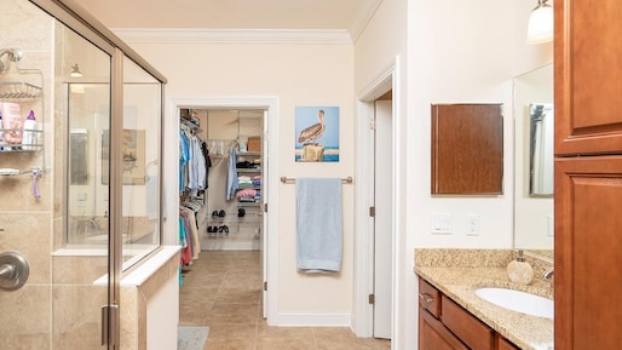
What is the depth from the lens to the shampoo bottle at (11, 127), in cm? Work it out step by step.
Edge pixels: (11, 102), (13, 147)
Actual span across the view ≈ 16.7 cm
Span in pixels = √((13 - 11)² + (147 - 102)²) = 45 px
Focal length ≈ 370 px
Distance from the camera = focal length · actual span / span in pixels = 370 · 16.7 / 45 = 137.3 cm
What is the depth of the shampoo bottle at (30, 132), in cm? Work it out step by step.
Edge pixels: (31, 109), (29, 150)
Actual span across the view ≈ 15.9 cm
Span in pixels = √((31 - 29)² + (150 - 109)²) = 41 px
Distance from the camera = focal length · actual span / span in pixels = 370 · 15.9 / 41 = 143.5 cm
